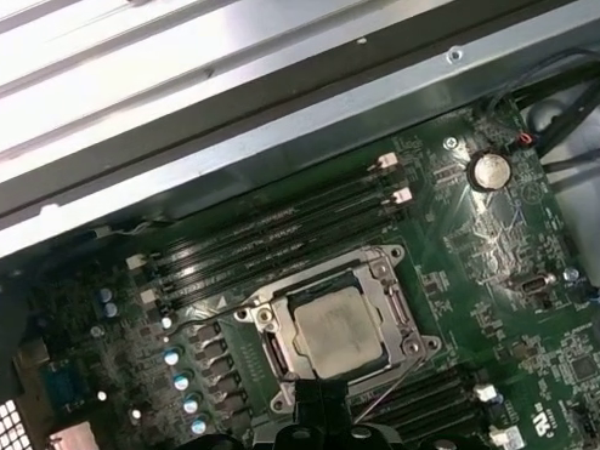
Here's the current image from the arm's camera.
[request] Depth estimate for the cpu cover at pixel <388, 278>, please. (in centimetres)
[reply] I'd say 26.9 cm.
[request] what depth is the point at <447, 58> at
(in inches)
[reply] It's roughly 5.0 in from the lens.
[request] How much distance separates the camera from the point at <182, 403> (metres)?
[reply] Approximately 0.268 m.
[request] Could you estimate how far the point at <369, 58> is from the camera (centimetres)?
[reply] Close to 12.5 cm.
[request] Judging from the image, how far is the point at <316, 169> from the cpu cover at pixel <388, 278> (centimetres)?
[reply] I get 7.3 cm.
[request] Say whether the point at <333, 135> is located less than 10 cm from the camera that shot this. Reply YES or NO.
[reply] NO
